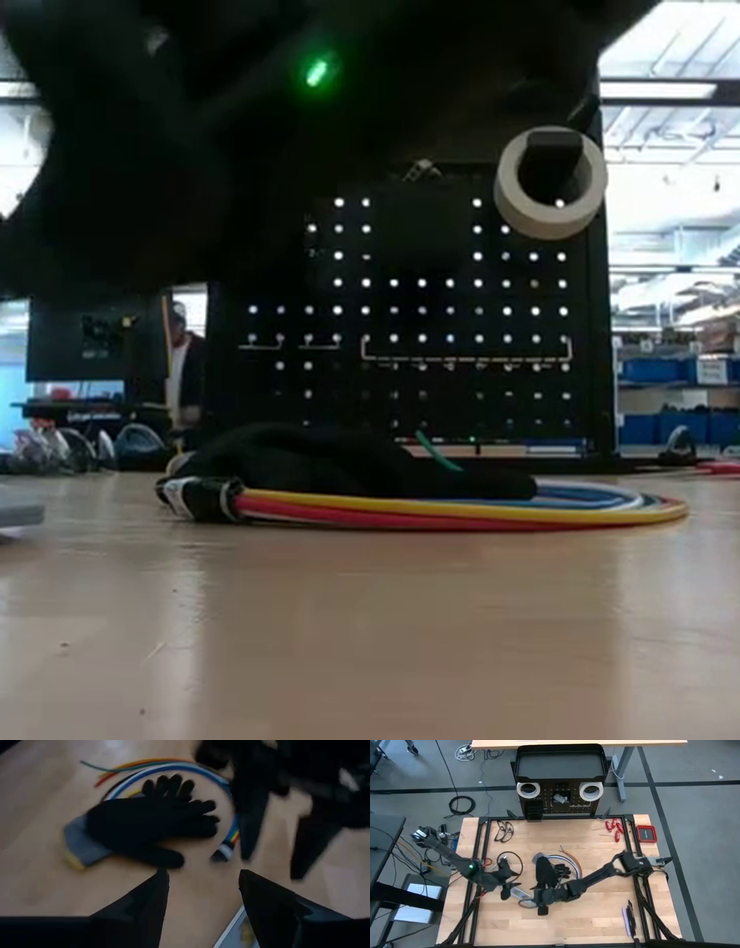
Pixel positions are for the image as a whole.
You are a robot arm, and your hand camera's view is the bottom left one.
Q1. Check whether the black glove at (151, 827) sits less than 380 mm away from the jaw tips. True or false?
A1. true

